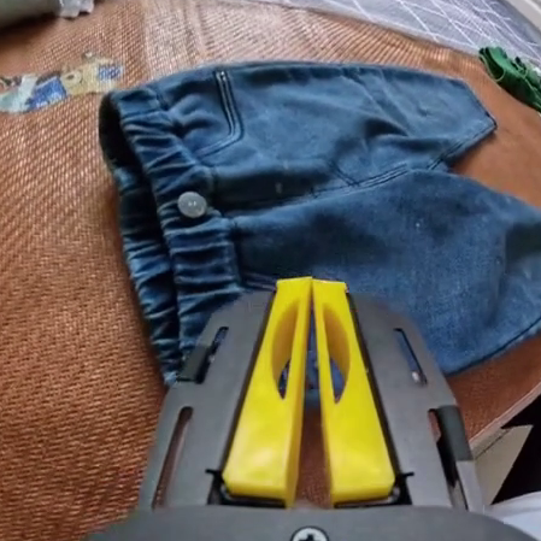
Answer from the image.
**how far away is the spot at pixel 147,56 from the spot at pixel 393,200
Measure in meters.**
0.362 m

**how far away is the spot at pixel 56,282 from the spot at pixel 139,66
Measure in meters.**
0.293 m

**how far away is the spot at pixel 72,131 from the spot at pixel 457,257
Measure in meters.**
0.424 m

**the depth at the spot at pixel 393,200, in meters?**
0.325 m

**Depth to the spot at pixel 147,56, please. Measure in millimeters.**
384 mm

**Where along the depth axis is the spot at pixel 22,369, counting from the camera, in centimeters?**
20.2 cm

